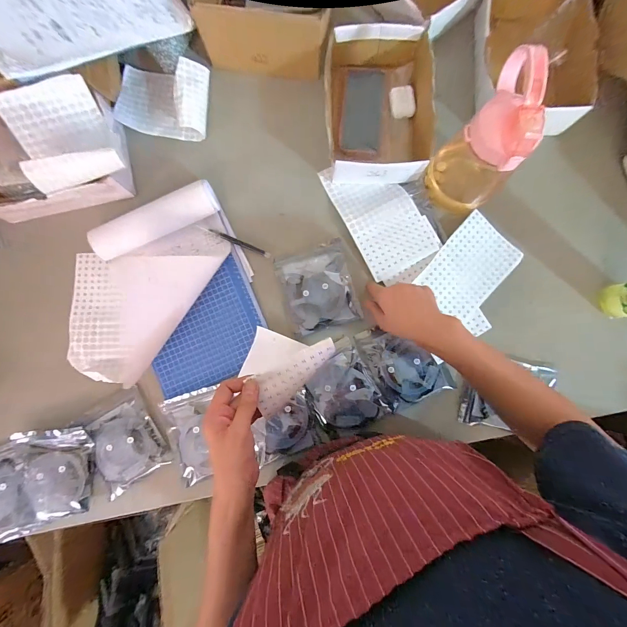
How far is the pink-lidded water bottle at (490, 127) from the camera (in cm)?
43.0
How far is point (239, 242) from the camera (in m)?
0.512
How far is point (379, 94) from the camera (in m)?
0.479
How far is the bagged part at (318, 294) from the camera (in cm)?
51.6
